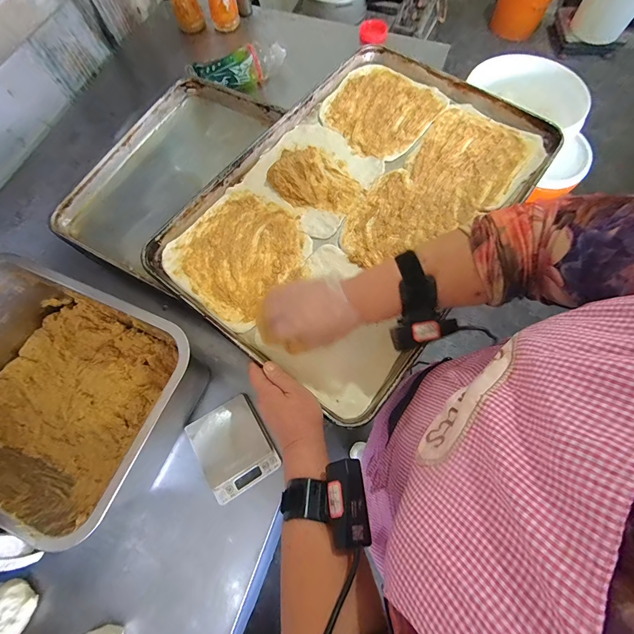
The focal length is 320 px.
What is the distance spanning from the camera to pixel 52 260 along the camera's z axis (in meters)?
0.638

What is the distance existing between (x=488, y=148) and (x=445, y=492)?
55.6cm

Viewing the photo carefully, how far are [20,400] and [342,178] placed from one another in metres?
0.614

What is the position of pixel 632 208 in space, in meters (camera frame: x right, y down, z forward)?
(0.233, -0.080, 0.239)

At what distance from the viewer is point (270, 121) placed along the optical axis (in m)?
0.624

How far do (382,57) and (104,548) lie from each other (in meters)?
0.944

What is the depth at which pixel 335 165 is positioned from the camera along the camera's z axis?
0.541 metres

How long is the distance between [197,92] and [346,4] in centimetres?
101.1

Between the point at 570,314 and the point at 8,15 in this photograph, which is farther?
the point at 8,15

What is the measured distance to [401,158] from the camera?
0.551 m

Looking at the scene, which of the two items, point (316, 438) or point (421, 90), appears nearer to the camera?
point (316, 438)

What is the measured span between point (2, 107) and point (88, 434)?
0.712 metres

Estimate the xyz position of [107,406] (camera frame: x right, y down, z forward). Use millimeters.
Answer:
(-310, 132, 479)

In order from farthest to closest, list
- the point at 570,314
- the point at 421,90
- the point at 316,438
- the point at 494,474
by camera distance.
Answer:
the point at 421,90
the point at 316,438
the point at 570,314
the point at 494,474

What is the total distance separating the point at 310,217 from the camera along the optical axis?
0.506m

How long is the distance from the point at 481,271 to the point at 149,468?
1.732 ft

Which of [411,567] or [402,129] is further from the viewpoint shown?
[402,129]

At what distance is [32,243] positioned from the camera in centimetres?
64.3

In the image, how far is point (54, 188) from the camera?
0.685 meters

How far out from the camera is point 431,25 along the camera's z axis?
6.298 feet

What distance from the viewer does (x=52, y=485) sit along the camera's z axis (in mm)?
429

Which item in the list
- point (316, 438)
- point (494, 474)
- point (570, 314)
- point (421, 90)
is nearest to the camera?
point (494, 474)

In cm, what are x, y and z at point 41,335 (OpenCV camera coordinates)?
(-45.8, 3.2, 53.9)
